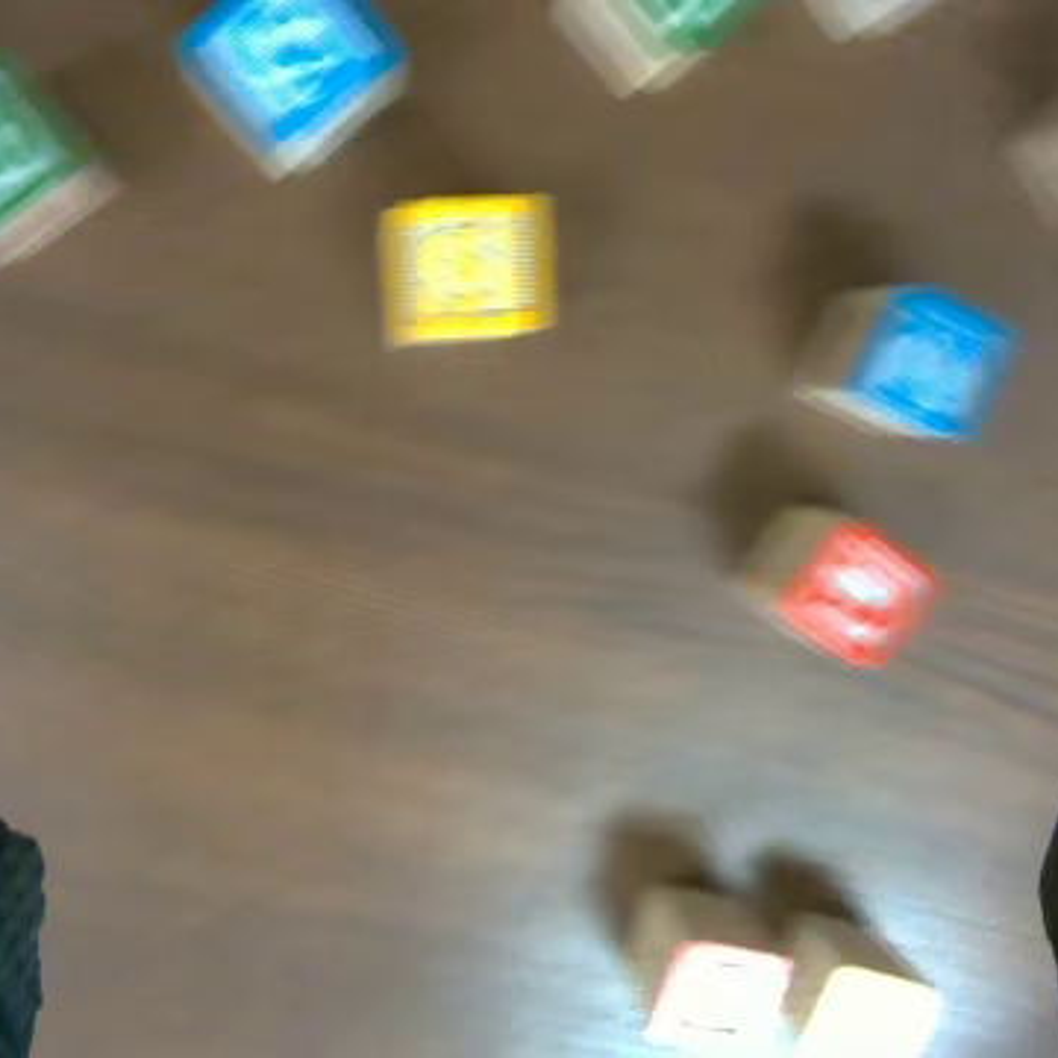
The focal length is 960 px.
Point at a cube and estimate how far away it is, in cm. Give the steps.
Position in the image: (468, 248)
Edges: (464, 199), (474, 340)
Span in the image = sqrt((474 - 464)**2 + (340 - 199)**2) = 141 px
True span ~ 3.2 cm
Depth = focal length * true span / span in the image = 960 * 3.2 / 141 = 21.8 cm
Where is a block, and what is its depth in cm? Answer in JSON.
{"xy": [292, 63], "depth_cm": 20.6}
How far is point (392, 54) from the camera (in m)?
0.237
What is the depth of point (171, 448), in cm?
24.4
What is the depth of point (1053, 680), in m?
0.296
